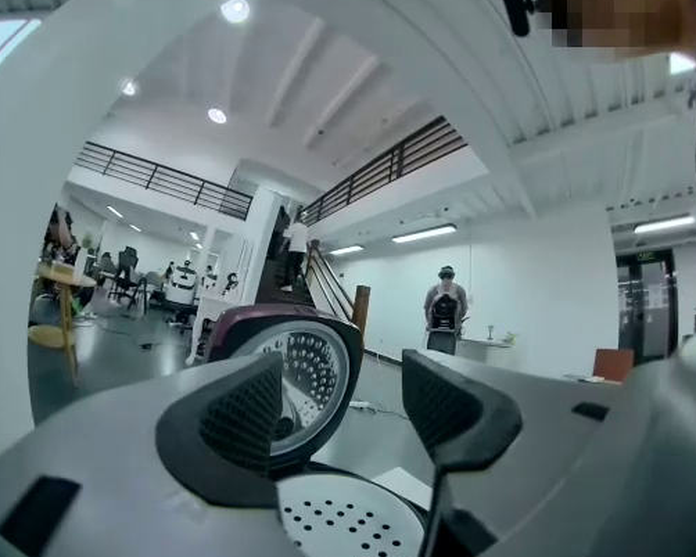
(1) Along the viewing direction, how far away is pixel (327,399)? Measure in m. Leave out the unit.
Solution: 0.35
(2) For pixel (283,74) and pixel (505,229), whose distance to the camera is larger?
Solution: pixel (283,74)
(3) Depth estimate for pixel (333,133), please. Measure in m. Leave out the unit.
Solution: 5.70
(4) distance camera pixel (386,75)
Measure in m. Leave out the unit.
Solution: 3.53
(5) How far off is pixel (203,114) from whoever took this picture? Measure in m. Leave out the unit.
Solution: 4.45
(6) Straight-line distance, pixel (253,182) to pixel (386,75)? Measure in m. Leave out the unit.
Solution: 5.44
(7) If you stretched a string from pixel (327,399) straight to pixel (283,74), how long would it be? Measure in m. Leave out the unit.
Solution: 6.43
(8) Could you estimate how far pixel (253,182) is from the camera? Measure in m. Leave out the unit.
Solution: 6.53
